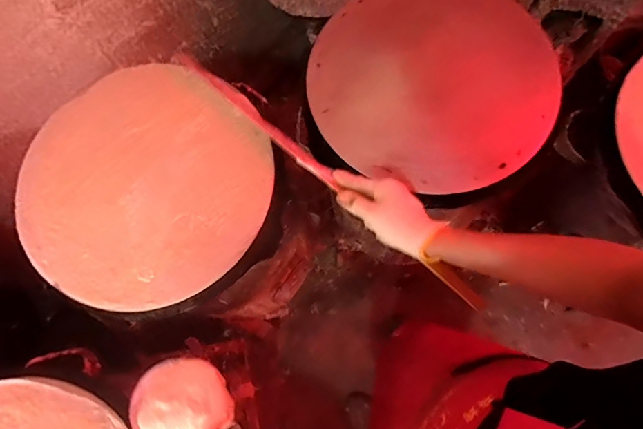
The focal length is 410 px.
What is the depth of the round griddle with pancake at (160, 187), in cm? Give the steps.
Edge pixels: (15, 190), (274, 190)
Physical size ≈ 37.0 cm
Apparent size = 274 - 15 = 259 px
Distance from the camera = focal length * physical size / apparent size = 410 * 37.0 / 259 = 58.6 cm
